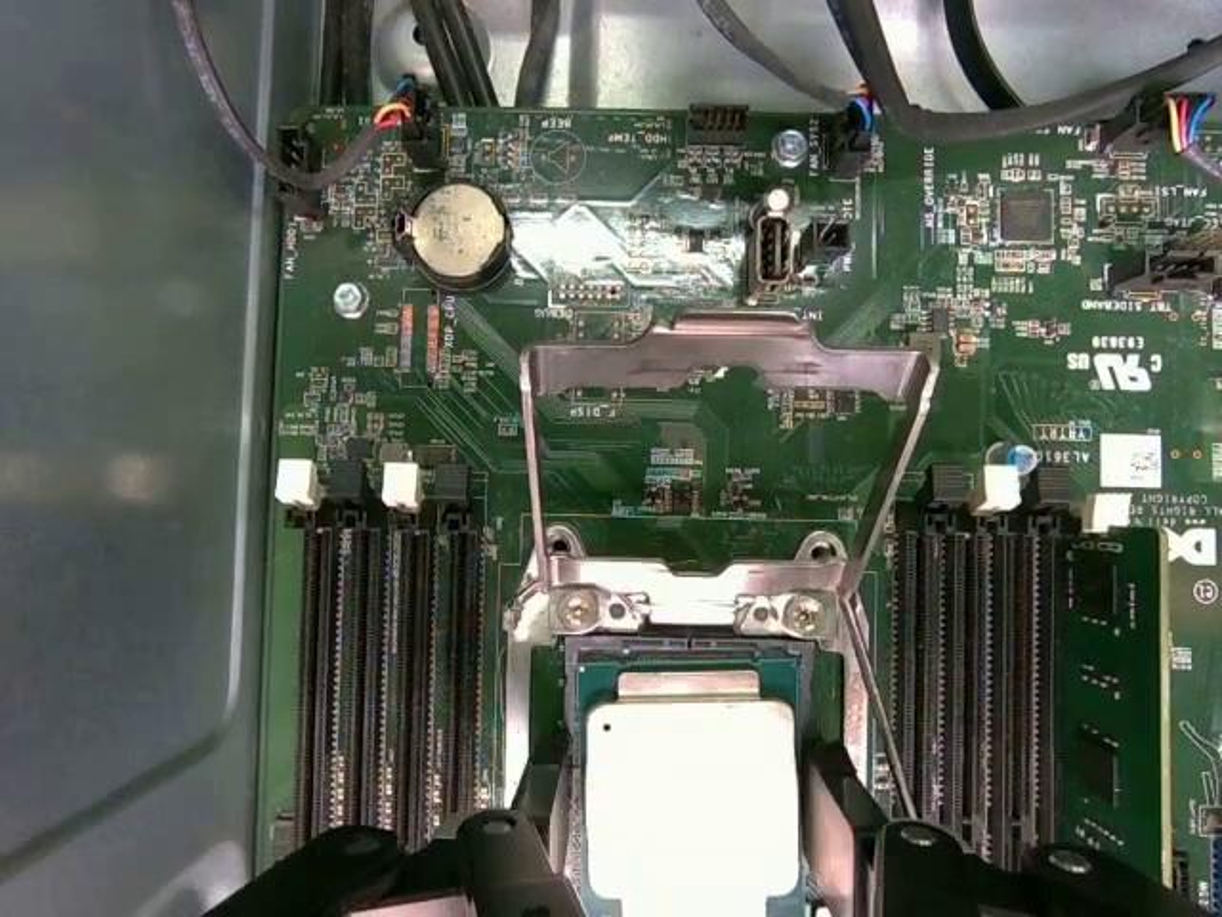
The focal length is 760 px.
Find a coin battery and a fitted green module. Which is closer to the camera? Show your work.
Coin battery: at (453, 232), depth ≈ 15.9 cm
Fitted green module: at (1108, 707), depth ≈ 13.8 cm
Comparison: 13.8 < 15.9
Closer to the camera: fitted green module
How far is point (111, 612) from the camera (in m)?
0.116
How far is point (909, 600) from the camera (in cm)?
15.7
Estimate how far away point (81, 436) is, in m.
0.109
